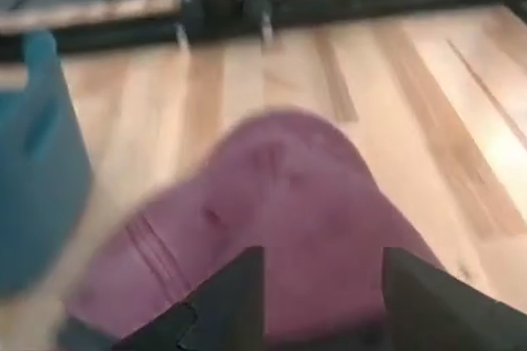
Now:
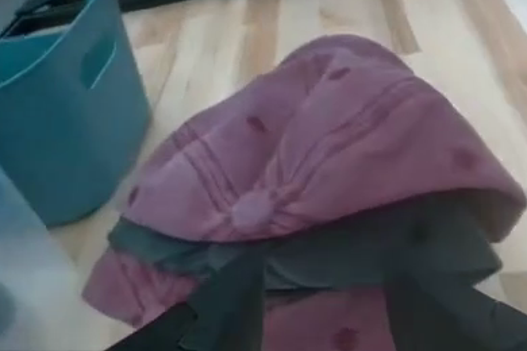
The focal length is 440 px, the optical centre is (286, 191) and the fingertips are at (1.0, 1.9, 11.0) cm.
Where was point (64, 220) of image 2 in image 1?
out of view
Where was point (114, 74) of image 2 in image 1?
[57, 144]
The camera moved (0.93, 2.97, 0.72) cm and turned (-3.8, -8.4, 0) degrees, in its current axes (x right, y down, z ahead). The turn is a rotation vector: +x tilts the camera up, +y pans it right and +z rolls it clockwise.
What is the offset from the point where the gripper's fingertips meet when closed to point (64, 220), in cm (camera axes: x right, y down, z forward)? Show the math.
Match in image 1: out of view, so can't triangulate
Depth by eye ≈ 30.9 cm
Right of the camera ≈ -15.8 cm
Down from the camera ≈ 2.0 cm
Offset = (right, down, depth) - fingertips = (-15.8, 2.0, 30.9) - (1.0, 1.9, 11.0) = (-16.8, 0.1, 19.9) cm
Between the fingers? no
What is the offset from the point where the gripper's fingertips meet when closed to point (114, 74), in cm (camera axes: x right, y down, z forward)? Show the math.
Match in image 1: (57, 144)
Lens distortion: small
Corrected for the turn = (57, 144) rotated by (3.8, 8.4, 0) degrees = (132, 118)
Shift in y = 118 - 74 = 44 px
Pixels from centre = 118 - 191 = -73 px
Depth = (focal length × move down - pixels from centre × move ahead) / shift = (440 × 2.97 - (-73) × 0.72) / 44 = (1306.8 - (-52.56)) / 44 = 1359.36 / 44 = 30.9 cm
Right of the camera = (x - centre x) × depth / focal length = (114 - 286) × 30.9 / 440 = -12.1 cm
Down from the camera = (y - centre y) × depth / focal length = (74 - 191) × 30.9 / 440 = -8.2 cm
Offset = (right, down, depth) - fingertips = (-12.1, -8.2, 30.9) - (1.0, 1.9, 11.0) = (-13.1, -10.1, 19.9) cm
Between the fingers? no
